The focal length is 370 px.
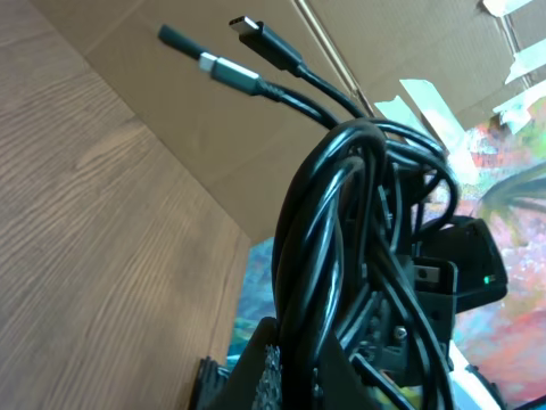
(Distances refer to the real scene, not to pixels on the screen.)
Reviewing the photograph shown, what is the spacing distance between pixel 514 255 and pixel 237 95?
904 mm

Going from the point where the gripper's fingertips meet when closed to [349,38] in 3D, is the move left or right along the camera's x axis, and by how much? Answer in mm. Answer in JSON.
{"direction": "right", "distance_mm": 151}

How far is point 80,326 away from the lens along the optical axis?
1.695 ft

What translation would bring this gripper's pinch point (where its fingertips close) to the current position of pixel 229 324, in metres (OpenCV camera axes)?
(-0.095, 0.212, 0.677)

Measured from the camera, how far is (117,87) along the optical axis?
824 millimetres

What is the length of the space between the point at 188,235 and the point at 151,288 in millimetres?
173

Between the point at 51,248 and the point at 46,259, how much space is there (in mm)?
19

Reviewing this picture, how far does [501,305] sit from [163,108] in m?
1.167

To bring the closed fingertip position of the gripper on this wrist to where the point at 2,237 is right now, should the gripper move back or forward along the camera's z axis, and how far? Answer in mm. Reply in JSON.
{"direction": "forward", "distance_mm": 398}

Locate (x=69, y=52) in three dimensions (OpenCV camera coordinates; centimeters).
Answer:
(-40.5, -30.4, 76.8)

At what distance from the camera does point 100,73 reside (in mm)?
811

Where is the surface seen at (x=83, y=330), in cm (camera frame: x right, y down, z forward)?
(-25.5, 17.1, 51.8)

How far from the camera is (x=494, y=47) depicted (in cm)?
72.4

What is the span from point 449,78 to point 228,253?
0.636m

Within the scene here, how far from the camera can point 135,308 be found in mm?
604

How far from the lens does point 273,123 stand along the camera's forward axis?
84.6cm

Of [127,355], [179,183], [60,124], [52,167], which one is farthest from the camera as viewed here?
[179,183]

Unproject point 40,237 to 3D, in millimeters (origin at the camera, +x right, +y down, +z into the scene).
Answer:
(-320, 45, 533)

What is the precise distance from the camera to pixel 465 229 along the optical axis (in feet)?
0.910

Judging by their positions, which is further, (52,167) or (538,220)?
(538,220)

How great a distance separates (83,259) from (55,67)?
38.6 cm

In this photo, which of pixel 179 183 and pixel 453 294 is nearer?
pixel 453 294

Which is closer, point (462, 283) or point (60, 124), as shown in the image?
point (462, 283)

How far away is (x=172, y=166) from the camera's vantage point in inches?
34.52

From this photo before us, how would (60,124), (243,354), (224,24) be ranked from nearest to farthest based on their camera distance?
(243,354) < (60,124) < (224,24)

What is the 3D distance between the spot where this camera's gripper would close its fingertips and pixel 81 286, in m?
0.537

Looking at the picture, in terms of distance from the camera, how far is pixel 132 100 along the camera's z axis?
83.9 centimetres
